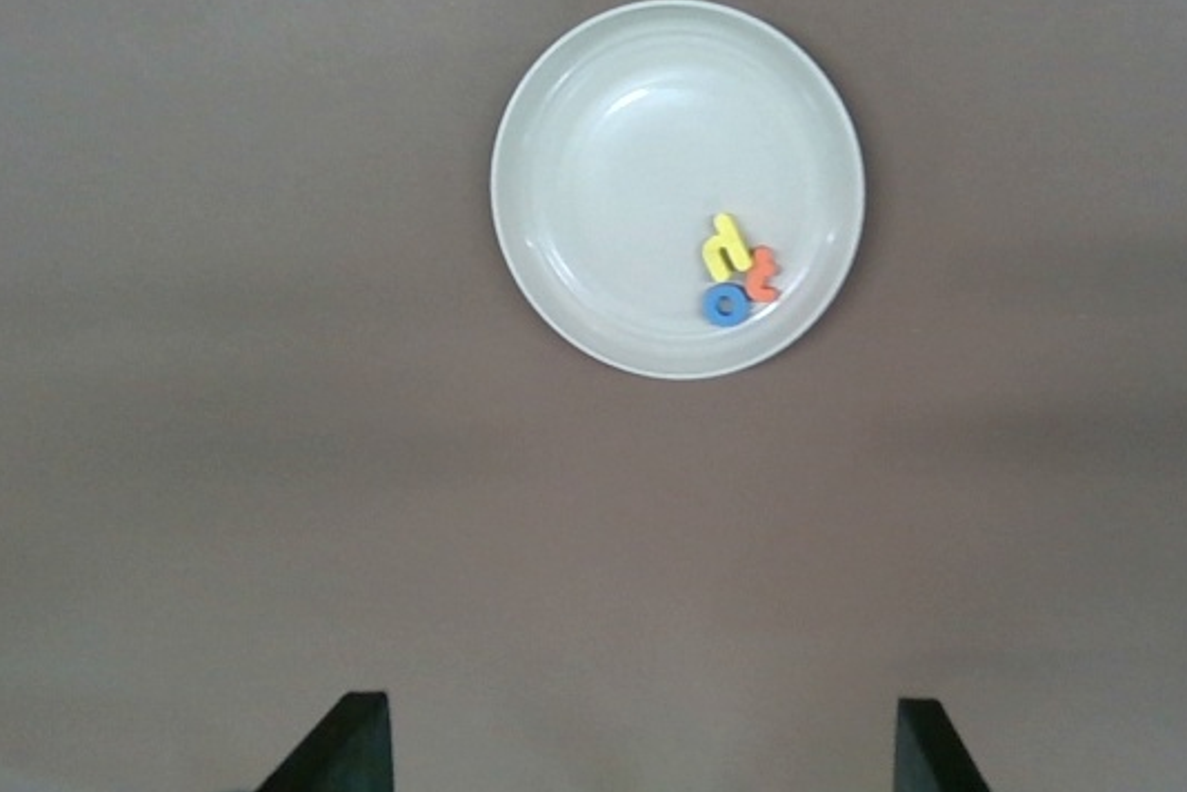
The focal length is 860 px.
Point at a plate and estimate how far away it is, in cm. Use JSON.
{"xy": [670, 116], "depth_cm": 45.8}
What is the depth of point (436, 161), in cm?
48.2
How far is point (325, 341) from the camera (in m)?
0.529
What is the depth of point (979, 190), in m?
0.460
